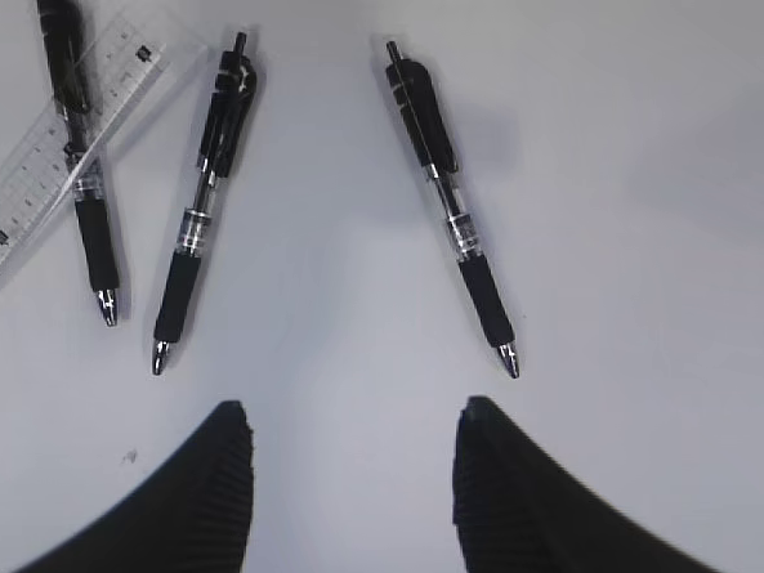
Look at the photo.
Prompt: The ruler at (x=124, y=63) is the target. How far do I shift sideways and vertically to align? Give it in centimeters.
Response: To line the gripper up with the ruler at (x=124, y=63), it should move 8.6 cm left and 4.9 cm up.

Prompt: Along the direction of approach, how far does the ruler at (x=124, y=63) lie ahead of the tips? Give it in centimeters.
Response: To be level with the ruler at (x=124, y=63), the gripper must still advance 17.0 cm.

